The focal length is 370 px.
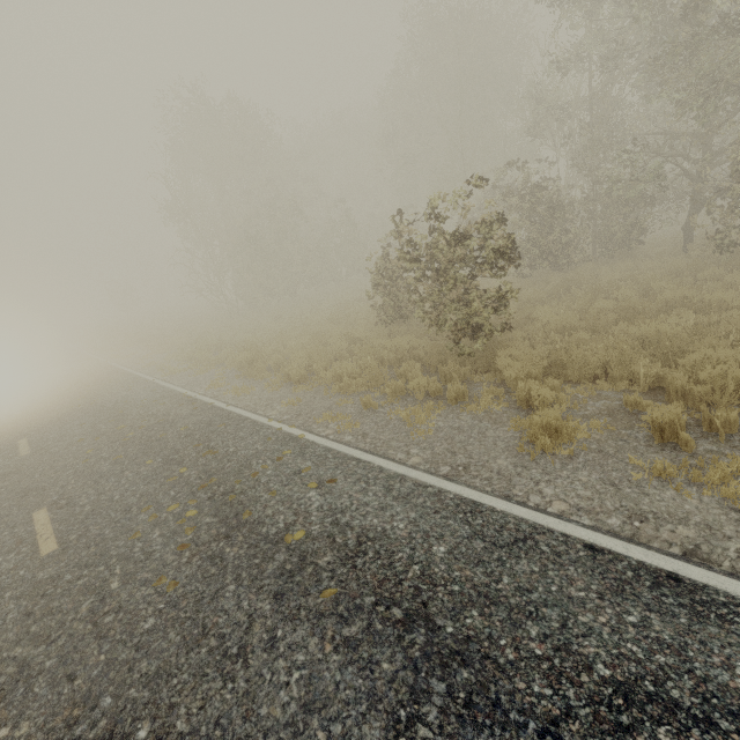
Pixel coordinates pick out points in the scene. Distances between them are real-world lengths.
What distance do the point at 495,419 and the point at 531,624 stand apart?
11.9 feet

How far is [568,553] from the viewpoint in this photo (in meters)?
3.36

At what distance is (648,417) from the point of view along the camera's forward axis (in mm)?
4754

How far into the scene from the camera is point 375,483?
16.0ft

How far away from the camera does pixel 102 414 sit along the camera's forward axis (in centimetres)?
995

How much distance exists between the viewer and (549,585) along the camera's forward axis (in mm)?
3080

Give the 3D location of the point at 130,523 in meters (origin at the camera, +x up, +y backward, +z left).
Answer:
(-2.07, -5.00, 3.24)

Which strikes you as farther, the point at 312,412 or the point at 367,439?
the point at 312,412

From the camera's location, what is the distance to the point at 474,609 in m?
2.99

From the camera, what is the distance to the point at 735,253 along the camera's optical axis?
11727mm

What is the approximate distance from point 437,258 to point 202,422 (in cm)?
610

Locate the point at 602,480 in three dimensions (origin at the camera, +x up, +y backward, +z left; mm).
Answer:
(-1299, -4352, -2740)

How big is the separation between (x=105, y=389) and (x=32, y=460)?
18.0 feet

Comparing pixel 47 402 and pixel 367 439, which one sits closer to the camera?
pixel 367 439

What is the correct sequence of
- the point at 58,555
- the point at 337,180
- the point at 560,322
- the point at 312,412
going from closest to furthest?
the point at 58,555 < the point at 312,412 < the point at 560,322 < the point at 337,180

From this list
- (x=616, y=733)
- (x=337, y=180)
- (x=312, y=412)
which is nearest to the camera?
(x=616, y=733)

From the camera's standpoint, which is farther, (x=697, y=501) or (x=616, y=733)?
(x=697, y=501)

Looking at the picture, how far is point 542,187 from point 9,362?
33962 millimetres

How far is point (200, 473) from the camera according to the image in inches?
233

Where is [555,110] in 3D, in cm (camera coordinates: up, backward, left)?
(1120, -1596, -801)

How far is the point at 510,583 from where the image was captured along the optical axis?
3160mm

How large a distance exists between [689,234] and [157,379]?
68.4 ft
